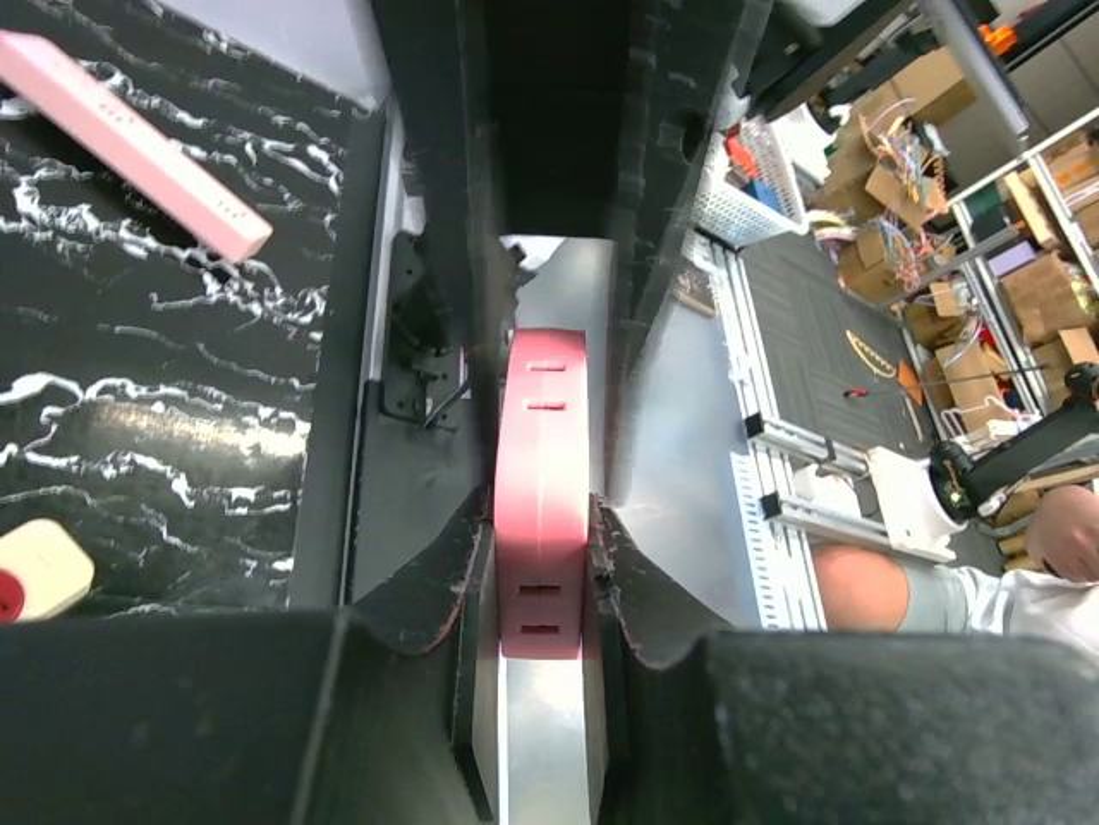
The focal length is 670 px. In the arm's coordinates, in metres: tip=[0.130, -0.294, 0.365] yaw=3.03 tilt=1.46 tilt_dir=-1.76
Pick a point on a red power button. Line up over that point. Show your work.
Red power button: pixel (12, 597)
Going straight down, the gripper lands at: (200, 711)
Gap right in the image ≈ -0.107 m
Gap up in the image ≈ 0.039 m
Image right, in the arm's axes = (cos(yaw), sin(yaw)) = (cos(3.03), sin(3.03)) = (-0.994, 0.111)
Image up, in the arm's axes = (-sin(yaw), cos(yaw)) = (-0.111, -0.994)
Move = gap right * image right + gap up * image up = -0.107 * (-0.994, 0.111) + 0.039 * (-0.111, -0.994) = (0.102, -0.051) m
Goal = tip + move = (0.130, -0.294) + (0.102, -0.051) = (0.232, -0.345) m
Distance to move = sqrt(0.102^2 + (-0.051)^2) = 0.114 m
Lined up to begin with (within 0.02 m)? 0.114 >= 0.02, so no
